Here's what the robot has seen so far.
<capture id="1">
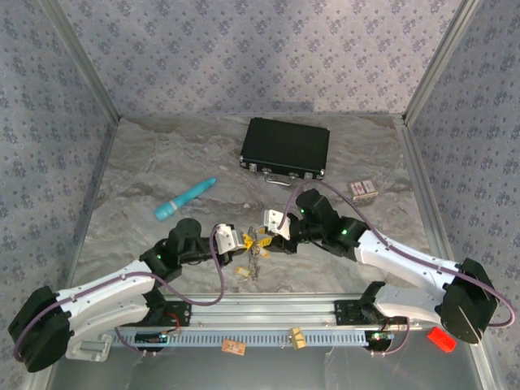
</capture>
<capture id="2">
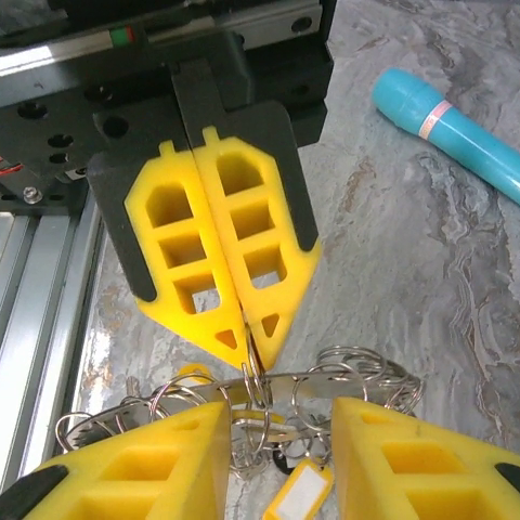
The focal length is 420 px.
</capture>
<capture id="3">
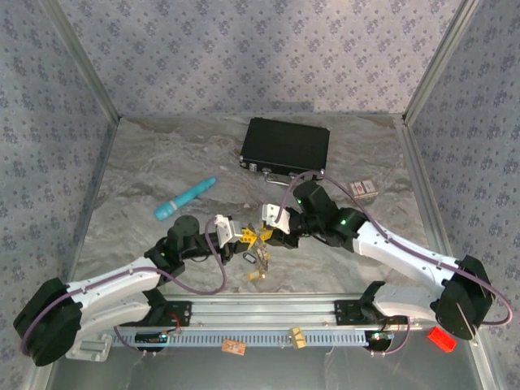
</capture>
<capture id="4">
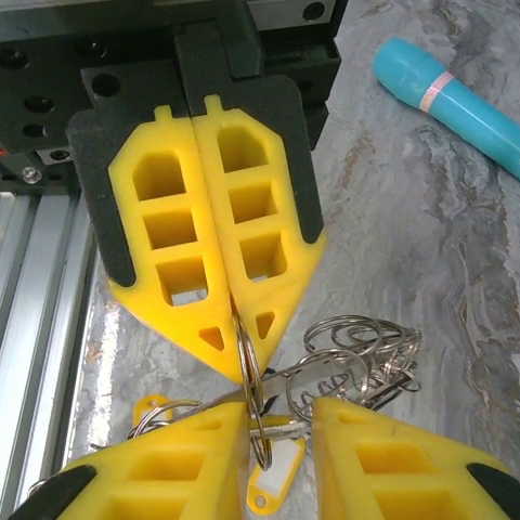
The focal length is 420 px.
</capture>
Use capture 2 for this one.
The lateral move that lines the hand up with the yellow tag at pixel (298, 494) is 0.4 inches right.
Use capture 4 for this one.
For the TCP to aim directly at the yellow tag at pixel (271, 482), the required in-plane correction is 0.2 inches left and 5.4 inches down.
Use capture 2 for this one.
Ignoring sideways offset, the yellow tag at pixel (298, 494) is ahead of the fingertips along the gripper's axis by 3.4 inches.
